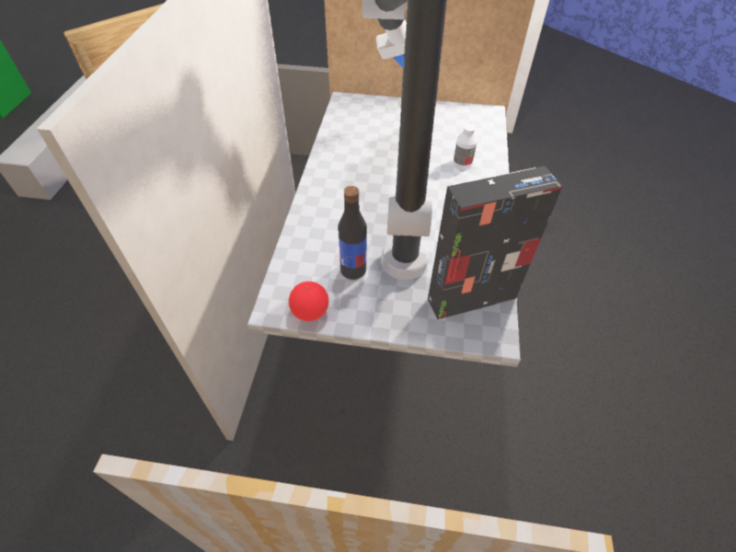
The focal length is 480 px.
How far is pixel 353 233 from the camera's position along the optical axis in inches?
37.36

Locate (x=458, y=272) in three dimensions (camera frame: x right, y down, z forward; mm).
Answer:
(168, -6, 884)

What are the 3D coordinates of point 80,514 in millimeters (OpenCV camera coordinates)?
(-846, 703, 1400)

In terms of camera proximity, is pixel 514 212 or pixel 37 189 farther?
pixel 37 189

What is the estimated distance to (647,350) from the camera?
1762 mm

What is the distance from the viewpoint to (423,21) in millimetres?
741

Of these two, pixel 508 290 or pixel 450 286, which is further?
pixel 508 290

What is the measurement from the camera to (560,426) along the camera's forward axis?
5.179 feet

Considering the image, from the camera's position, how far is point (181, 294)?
107.5 cm

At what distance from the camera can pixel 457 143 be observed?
4.133 ft

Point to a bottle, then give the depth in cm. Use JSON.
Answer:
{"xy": [465, 148], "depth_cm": 125.2}

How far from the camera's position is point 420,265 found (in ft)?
3.416

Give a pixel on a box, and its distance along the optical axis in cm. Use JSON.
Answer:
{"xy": [489, 239], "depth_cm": 83.5}

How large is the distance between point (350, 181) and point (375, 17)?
0.404m

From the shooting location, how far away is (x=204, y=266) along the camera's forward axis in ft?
3.862

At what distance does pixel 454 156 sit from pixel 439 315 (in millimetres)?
527

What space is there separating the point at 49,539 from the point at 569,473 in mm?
1552

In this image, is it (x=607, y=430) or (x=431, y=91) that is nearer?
(x=431, y=91)

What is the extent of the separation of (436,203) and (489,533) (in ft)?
2.785
